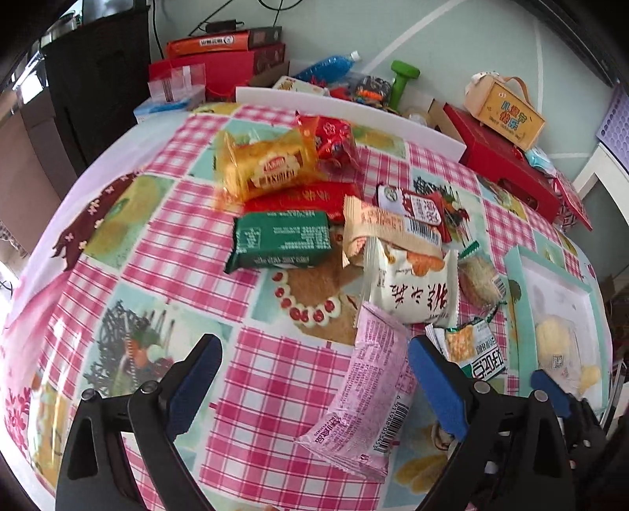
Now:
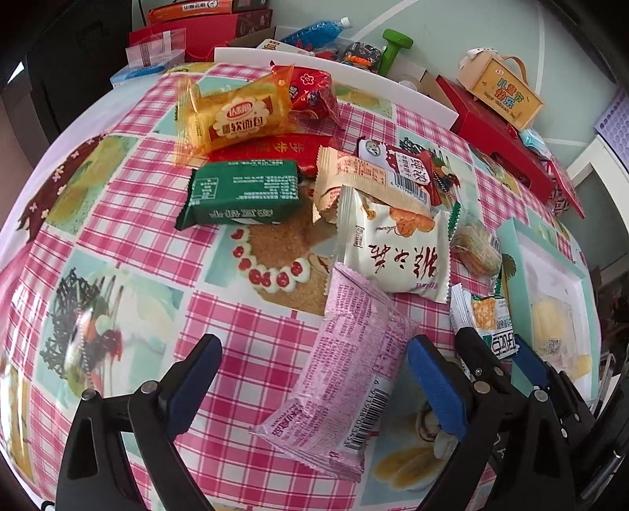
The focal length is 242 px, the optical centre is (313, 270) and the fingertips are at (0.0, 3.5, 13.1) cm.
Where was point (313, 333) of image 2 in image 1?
[346, 360]
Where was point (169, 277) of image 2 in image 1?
[218, 314]
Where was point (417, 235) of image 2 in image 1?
[430, 274]
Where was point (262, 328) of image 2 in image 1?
[302, 356]
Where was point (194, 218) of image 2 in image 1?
[239, 263]
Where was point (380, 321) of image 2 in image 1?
[401, 348]
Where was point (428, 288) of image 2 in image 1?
[440, 318]
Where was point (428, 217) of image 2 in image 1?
[439, 258]
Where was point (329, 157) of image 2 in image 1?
[353, 207]
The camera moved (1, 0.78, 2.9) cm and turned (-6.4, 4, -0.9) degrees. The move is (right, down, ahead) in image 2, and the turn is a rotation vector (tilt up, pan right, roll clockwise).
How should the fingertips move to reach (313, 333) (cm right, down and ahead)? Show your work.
In image 1: (346, 360)
Lens distortion: too large to triangulate
Depth ≈ 13.9 cm
Right of the camera = (x − centre x) × depth / focal length = (313 − 313) × 13.9 / 242 = 0.0 cm
Down from the camera = (y − centre y) × depth / focal length = (333 − 270) × 13.9 / 242 = 3.6 cm
Offset = (right, down, depth) − fingertips = (0.0, 3.6, 13.9) − (0.0, 3.5, 13.1) = (0.0, 0.1, 0.8) cm
Would the fingertips close on that exact spot? maybe
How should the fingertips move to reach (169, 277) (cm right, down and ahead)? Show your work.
In image 1: (218, 314)
Lens distortion: too large to triangulate
Depth ≈ 13.2 cm
Right of the camera ≈ -9.0 cm
Down from the camera ≈ 0.5 cm
Offset = (right, down, depth) − fingertips = (-9.0, 0.5, 13.2) − (0.0, 3.5, 13.1) = (-9.0, -3.0, 0.1) cm
Would the fingertips close on that exact spot? no
